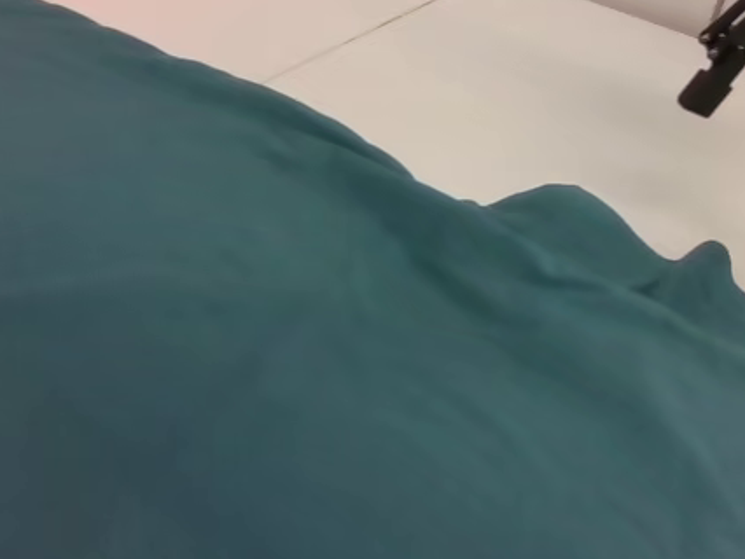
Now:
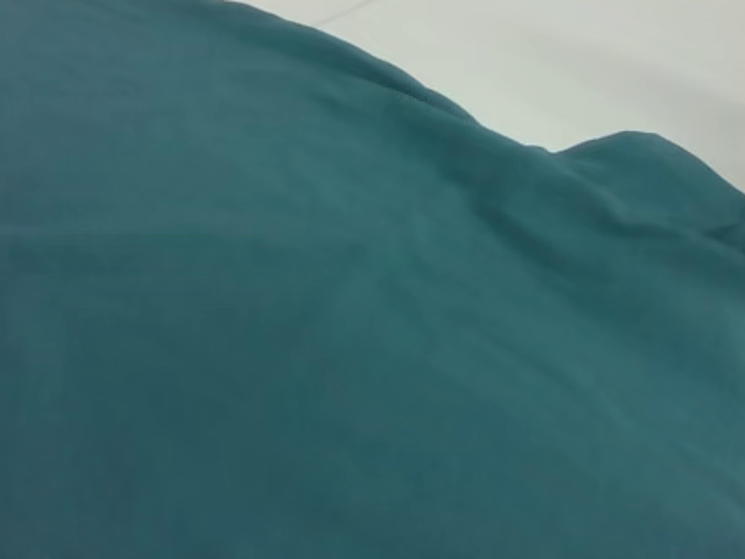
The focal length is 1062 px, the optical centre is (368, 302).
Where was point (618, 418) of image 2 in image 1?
[542, 463]
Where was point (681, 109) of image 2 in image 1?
[609, 163]
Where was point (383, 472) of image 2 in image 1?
[321, 519]
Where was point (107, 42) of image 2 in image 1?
[61, 99]
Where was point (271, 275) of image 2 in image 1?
[218, 328]
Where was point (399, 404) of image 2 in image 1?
[337, 453]
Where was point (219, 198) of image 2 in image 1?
[168, 253]
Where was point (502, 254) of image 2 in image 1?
[438, 306]
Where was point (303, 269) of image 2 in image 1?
[248, 323]
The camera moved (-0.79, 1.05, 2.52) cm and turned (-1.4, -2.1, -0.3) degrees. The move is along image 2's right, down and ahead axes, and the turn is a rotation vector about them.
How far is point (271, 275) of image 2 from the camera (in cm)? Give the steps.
Match in image 1: (218, 328)
Lens distortion: small
With the camera's turn undone = (218, 328) rotated by (1.4, 2.1, 0.3) degrees = (257, 301)
Shift in y = 301 - 275 = 26 px
Pixels from centre = 301 - 302 = -1 px
Depth = (focal length * move down - pixels from centre * move ahead) / shift = (1062 * 1.05 - (-1) * 2.52) / 26 = (1115.1 - (-2.52)) / 26 = 1117.62 / 26 = 43.0 cm
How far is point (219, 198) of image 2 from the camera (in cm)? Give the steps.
Match in image 1: (168, 253)
Lens distortion: small
With the camera's turn undone = (168, 253) rotated by (1.4, 2.1, 0.3) degrees = (208, 226)
Shift in y = 226 - 198 = 28 px
Pixels from centre = 226 - 302 = -76 px
Depth = (focal length * move down - pixels from centre * move ahead) / shift = (1062 * 1.05 - (-76) * 2.52) / 28 = (1115.1 - (-191.52)) / 28 = 1306.62 / 28 = 46.7 cm
